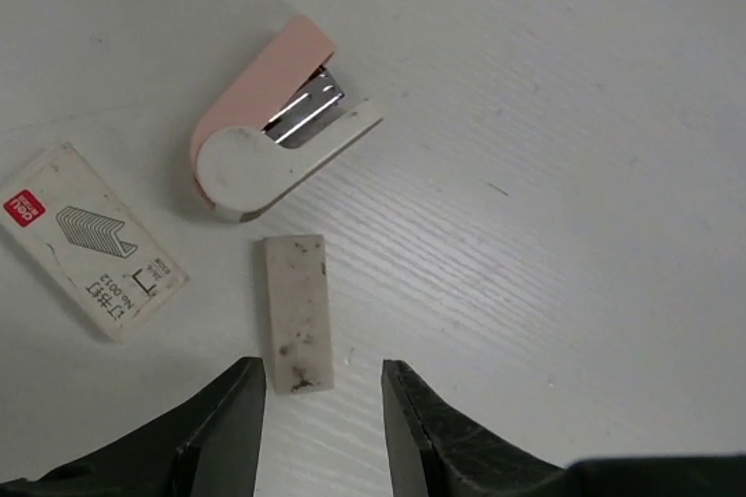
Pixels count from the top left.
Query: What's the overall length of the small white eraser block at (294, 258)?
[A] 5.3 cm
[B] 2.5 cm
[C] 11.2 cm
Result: A
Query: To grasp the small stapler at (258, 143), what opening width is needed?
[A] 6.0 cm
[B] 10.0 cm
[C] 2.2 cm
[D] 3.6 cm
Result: D
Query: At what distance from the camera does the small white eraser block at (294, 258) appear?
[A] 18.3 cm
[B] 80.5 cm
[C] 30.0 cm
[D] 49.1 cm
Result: A
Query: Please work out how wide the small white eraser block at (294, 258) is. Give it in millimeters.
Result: 20 mm.
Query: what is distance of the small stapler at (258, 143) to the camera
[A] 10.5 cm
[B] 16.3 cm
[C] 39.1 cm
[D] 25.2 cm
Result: B
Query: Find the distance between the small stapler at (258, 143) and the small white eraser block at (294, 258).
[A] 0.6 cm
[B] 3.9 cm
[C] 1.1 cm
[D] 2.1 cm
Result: B
